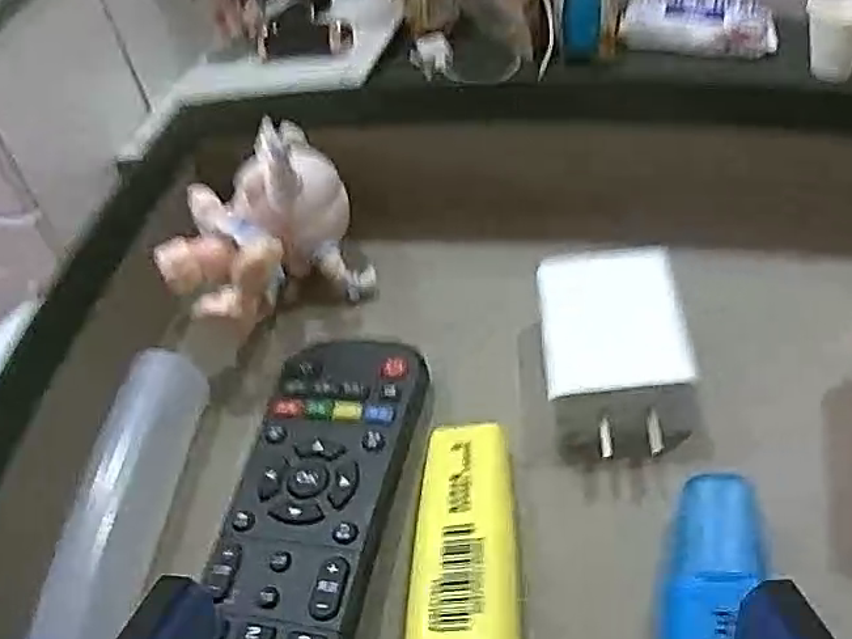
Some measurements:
Quick check: the white charger block wider than 7 centimetres? True or false?
false

how long is the white charger block actually, not in the image
5.7 centimetres

Determine the distance from the figurine at <292, 214> to the white charger block at <619, 362>.
11.4 centimetres

Need depth of the white charger block from the camera.
20.5 centimetres

